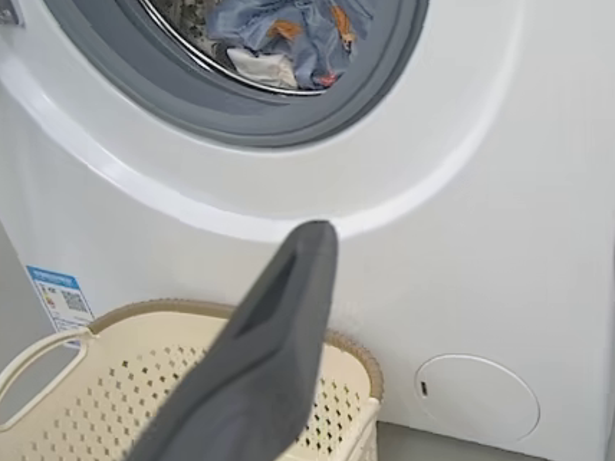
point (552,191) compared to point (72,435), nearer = Point (552,191)
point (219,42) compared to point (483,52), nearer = Point (483,52)
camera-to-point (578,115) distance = 37.1 cm
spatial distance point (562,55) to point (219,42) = 33.3 cm
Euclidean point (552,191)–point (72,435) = 42.8 cm
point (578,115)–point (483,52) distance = 6.7 cm
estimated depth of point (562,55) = 35.6 cm
